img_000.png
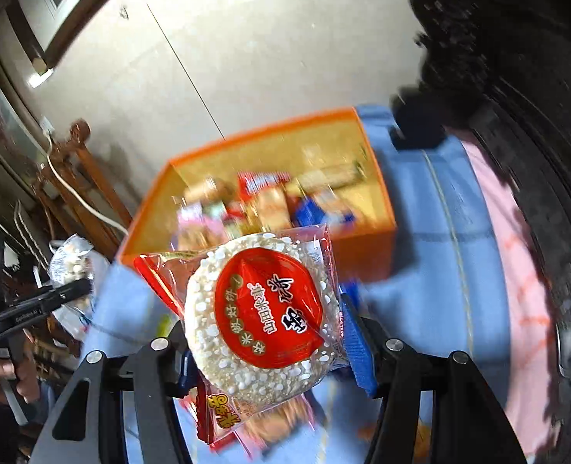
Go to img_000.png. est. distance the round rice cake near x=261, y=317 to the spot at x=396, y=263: 23.2 cm
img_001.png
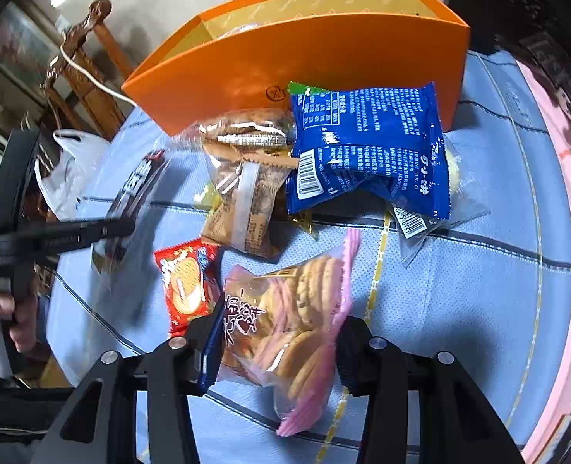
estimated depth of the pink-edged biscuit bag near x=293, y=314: 10.0 cm
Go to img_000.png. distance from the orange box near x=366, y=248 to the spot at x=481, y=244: 19.7 cm
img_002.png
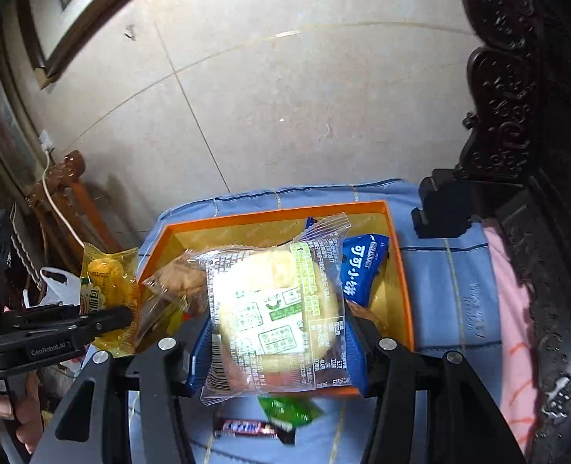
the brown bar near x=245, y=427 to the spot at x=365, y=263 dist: 25.3 cm
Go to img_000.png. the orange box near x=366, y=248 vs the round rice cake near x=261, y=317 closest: the round rice cake
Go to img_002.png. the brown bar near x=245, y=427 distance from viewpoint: 21.6 cm
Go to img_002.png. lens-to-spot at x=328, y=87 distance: 30.1 cm
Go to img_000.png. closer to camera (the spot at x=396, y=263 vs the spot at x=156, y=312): the spot at x=396, y=263
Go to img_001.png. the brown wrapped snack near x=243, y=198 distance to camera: 16.2 cm
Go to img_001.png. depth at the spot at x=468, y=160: 16.5 cm
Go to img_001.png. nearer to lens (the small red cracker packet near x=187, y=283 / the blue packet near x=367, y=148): the blue packet
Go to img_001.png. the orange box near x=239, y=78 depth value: 18.1 cm
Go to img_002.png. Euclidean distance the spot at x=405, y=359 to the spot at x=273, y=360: 5.4 cm
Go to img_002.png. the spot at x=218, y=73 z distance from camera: 30.9 cm
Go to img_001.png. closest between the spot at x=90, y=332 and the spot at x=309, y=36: the spot at x=309, y=36
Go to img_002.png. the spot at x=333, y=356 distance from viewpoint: 9.1 cm
